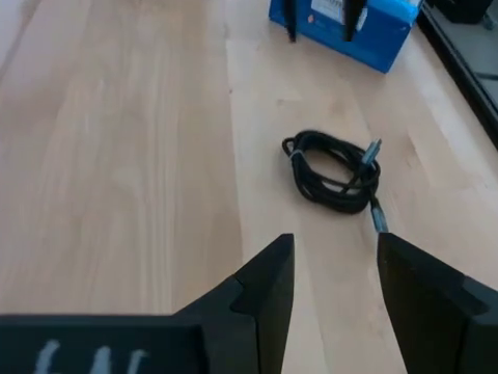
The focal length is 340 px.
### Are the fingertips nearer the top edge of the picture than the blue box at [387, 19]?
no

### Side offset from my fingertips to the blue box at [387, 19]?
0.086 m right

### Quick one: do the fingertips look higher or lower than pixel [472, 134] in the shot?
lower

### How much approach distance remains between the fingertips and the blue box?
about 0.313 m

